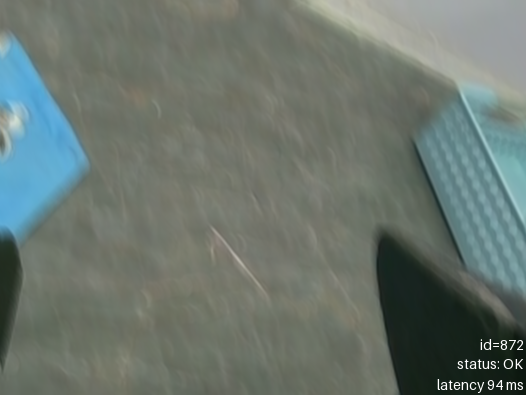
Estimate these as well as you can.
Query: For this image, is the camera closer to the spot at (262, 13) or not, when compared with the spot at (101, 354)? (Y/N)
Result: N.
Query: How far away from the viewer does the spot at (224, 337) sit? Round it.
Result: 44 cm.
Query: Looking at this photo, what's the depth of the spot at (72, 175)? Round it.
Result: 43 cm.
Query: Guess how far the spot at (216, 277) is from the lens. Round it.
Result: 47 cm.
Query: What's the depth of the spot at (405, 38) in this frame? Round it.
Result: 82 cm.
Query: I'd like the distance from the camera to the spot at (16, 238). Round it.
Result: 38 cm.
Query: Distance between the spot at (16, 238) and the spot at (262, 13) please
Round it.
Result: 42 cm.
